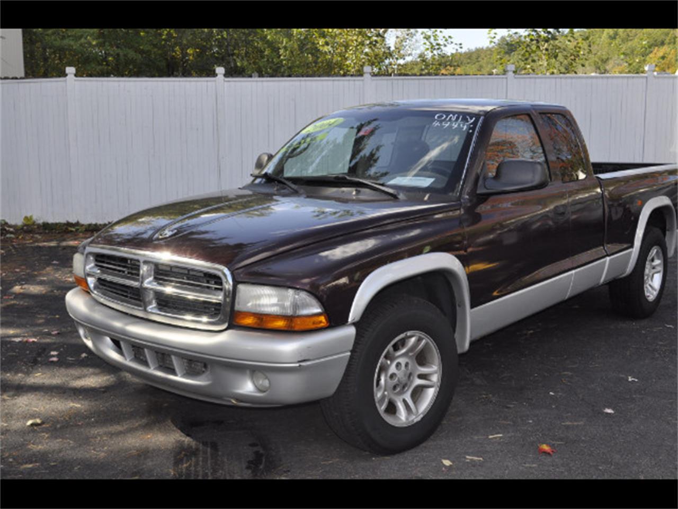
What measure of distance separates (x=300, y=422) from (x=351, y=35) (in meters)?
16.1

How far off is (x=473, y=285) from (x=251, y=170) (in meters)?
8.24

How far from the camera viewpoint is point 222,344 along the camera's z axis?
11.3 ft

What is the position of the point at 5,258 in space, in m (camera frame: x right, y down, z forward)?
(-4.44, 0.05, 9.82)

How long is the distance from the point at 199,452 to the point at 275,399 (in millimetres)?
801

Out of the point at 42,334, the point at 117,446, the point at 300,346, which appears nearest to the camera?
the point at 300,346

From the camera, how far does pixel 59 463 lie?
3.86m

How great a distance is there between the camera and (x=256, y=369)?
11.2 ft

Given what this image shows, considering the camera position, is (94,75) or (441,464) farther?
(94,75)

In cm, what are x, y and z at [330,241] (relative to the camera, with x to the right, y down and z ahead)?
(-4, -6, 366)

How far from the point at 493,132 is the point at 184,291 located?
2325 mm

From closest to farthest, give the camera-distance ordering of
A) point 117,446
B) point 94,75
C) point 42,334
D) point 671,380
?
1. point 117,446
2. point 671,380
3. point 42,334
4. point 94,75

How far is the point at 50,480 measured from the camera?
12.1 ft

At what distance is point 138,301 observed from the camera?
3.89 meters

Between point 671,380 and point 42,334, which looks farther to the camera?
point 42,334

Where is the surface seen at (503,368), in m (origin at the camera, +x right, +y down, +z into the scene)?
(1.19, 0.82, 5.34)

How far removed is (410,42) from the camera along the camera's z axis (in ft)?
62.7

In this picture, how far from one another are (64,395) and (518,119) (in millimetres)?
3580

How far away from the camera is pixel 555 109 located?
5.64m

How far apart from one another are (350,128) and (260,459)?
239cm

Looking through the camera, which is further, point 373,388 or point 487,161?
point 487,161

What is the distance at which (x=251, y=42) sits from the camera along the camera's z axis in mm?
29125

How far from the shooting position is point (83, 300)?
4.27 m
